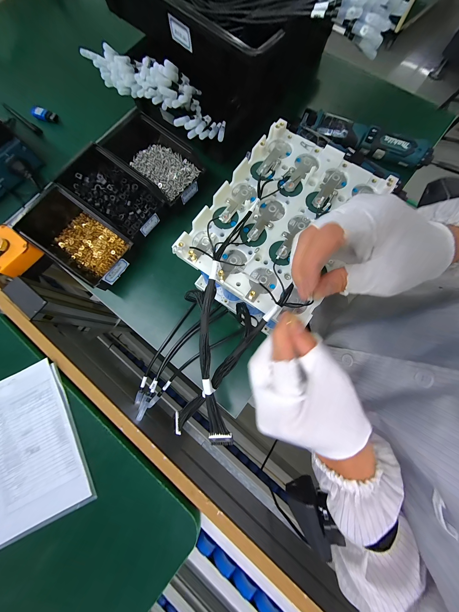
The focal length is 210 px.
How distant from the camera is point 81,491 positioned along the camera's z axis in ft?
0.939

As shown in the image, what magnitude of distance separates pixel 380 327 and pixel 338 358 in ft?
0.270

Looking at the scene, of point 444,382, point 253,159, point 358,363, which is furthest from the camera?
point 358,363

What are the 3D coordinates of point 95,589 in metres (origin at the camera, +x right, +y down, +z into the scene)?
(-0.288, 0.609, 0.442)

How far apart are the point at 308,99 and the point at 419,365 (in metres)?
0.639

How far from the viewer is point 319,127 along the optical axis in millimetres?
425

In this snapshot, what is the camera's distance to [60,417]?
0.312m

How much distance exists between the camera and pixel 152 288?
422 mm

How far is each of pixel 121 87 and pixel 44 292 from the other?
388mm

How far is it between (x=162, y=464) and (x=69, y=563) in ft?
1.534

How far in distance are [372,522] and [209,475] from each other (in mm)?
242

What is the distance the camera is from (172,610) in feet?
1.726

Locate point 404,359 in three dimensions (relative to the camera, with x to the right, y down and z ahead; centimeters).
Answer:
(21.7, 6.6, 25.5)

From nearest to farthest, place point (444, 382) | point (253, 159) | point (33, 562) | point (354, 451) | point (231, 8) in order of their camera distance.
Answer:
point (354, 451) → point (444, 382) → point (253, 159) → point (231, 8) → point (33, 562)

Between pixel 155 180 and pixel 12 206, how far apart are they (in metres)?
0.331

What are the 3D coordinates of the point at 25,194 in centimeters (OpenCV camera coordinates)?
(-44.2, -24.0, 44.4)

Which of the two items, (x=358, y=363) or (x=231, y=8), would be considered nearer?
(x=358, y=363)

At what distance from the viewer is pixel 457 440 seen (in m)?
0.165

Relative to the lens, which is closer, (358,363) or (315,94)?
(358,363)

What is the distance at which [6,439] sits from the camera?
0.307 meters

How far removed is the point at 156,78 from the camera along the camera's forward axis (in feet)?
1.000

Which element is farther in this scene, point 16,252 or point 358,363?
point 16,252

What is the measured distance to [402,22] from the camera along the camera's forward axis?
4.482 ft
